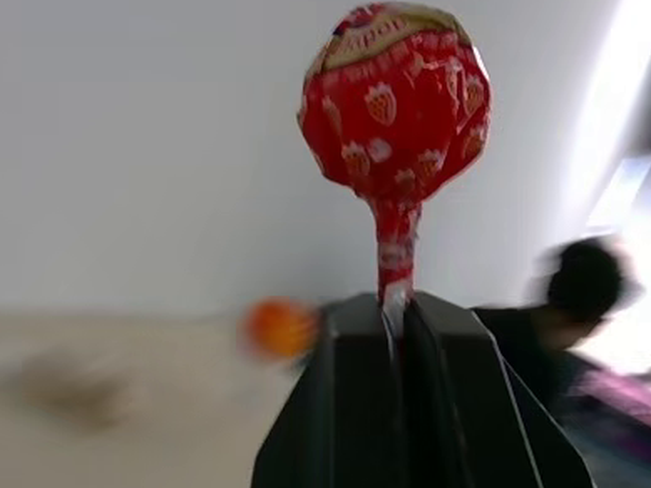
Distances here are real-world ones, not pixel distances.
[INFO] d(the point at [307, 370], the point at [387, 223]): 3.2 cm
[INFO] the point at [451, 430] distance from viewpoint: 6.4 cm
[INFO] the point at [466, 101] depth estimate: 9.9 cm
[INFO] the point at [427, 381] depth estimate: 7.2 cm
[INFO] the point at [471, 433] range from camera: 6.3 cm
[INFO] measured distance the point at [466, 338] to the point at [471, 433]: 1.4 cm
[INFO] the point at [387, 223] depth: 10.0 cm
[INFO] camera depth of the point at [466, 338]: 7.4 cm
